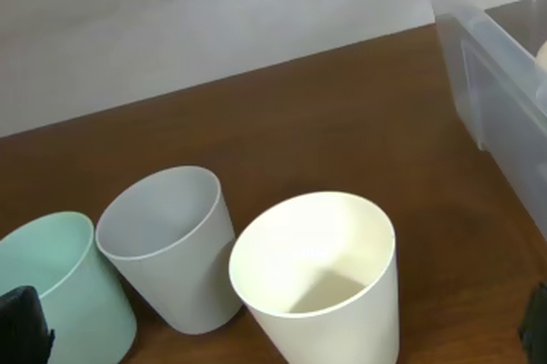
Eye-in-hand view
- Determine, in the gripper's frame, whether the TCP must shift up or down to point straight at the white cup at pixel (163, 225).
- Down
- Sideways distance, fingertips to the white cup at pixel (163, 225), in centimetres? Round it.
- Left: 8 centimetres
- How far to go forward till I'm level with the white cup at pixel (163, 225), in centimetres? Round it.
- 20 centimetres
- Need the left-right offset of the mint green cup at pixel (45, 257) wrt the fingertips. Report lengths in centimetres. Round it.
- Left: 16 centimetres
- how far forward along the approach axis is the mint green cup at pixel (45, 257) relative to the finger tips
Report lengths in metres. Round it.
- 0.18 metres
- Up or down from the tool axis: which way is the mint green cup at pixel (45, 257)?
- Down
